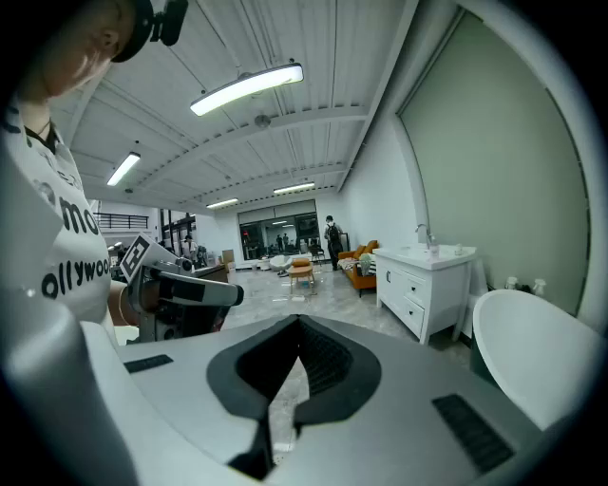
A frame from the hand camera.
The camera sees the cabinet at pixel <420, 284> at a depth of 87 cm.
The camera sees the spot at <304, 165> at a depth of 345 cm.
The camera sees the spot at <408, 308> at a depth of 102 cm.
The camera sees the spot at <385, 309> at a depth of 163 cm.
The camera sees the spot at <369, 234> at a depth of 302 cm.
The camera sees the spot at <369, 172> at a depth of 248 cm.
The estimated depth of the spot at <355, 124> from the camera is 200 cm.
Looking through the camera, the spot at <251, 309> is about 215 cm away.
